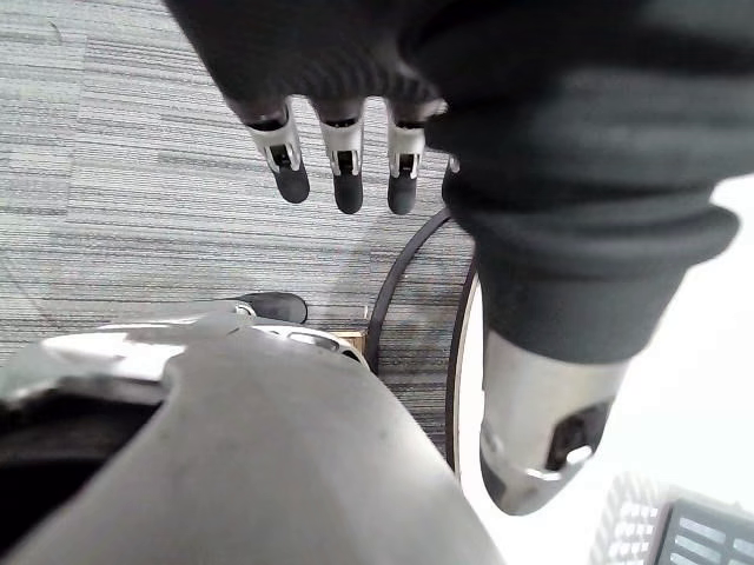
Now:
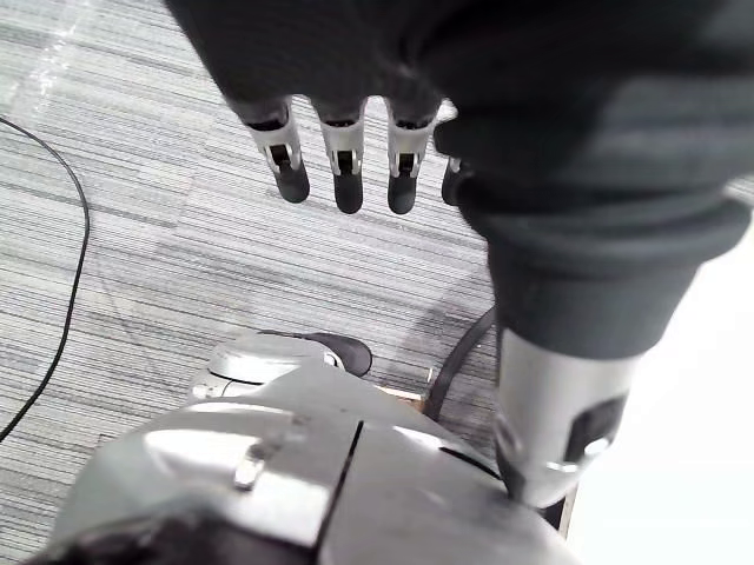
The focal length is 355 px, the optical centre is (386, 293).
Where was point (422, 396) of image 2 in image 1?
[361, 332]
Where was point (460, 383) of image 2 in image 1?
[394, 313]
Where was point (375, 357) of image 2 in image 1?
[310, 306]
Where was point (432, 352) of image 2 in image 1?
[364, 290]
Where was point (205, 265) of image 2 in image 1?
[110, 247]
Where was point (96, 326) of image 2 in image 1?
[7, 332]
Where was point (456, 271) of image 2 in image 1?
[373, 210]
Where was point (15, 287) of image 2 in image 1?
out of view
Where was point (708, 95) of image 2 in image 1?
on the gripper
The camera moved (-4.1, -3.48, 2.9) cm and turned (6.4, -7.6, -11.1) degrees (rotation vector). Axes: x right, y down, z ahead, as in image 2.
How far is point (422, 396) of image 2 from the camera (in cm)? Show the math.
In image 1: (361, 332)
Lens distortion: small
Corrected for the turn = (361, 332) rotated by (-6.4, 7.6, 11.1) degrees = (397, 371)
Disparity in x = 397 - 422 = -25 px
Pixels from centre = 397 - 386 = 11 px
Depth = (focal length × move right - pixels from centre × move ahead) / disparity = (355 × (-4.1) - 11 × 2.9) / (-25) = (-1455.5 - 31.9) / (-25) = -1487.4 / (-25) = 59.5 cm
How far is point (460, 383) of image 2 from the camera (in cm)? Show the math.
In image 1: (394, 313)
Lens distortion: small
Corrected for the turn = (394, 313) rotated by (-6.4, 7.6, 11.1) degrees = (434, 359)
Disparity in x = 434 - 460 = -26 px
Pixels from centre = 434 - 386 = 48 px
Depth = (focal length × move right - pixels from centre × move ahead) / disparity = (355 × (-4.1) - 48 × 2.9) / (-26) = (-1455.5 - 139.2) / (-26) = -1594.7 / (-26) = 61.3 cm
